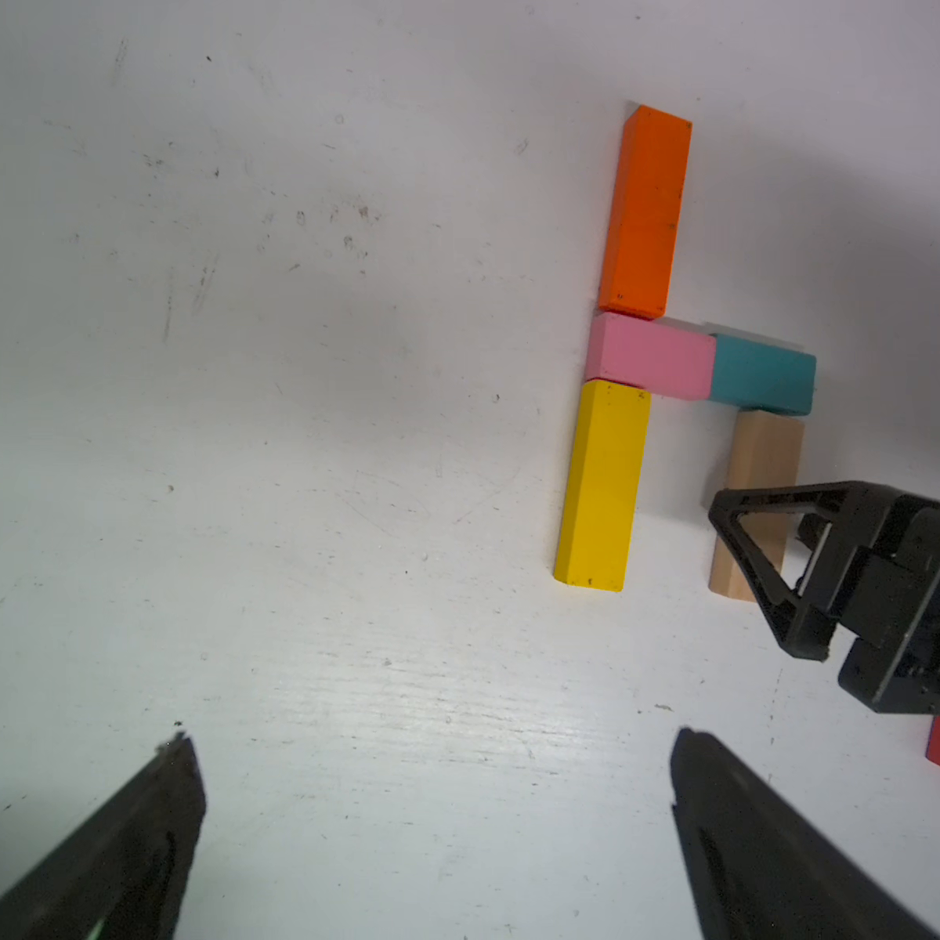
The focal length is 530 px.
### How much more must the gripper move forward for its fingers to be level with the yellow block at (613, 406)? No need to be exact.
I'd say 16 cm.

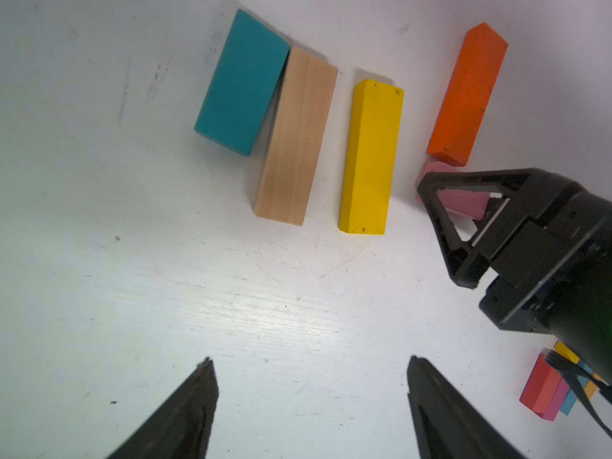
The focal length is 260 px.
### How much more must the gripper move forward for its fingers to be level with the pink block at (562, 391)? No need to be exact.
I'd say 12 cm.

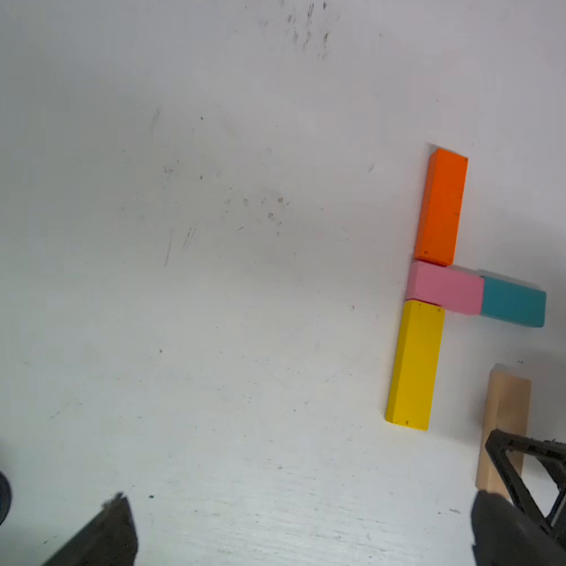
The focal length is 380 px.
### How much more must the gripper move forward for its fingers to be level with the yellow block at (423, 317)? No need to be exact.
I'd say 19 cm.

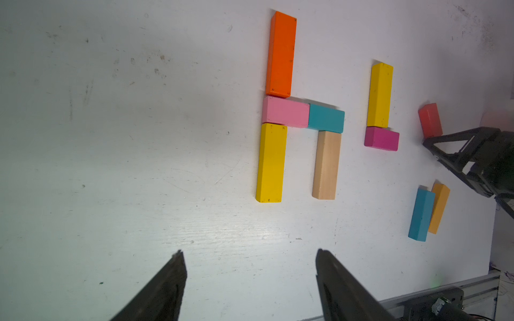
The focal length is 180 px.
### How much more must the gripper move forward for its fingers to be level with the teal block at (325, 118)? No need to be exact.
I'd say 17 cm.

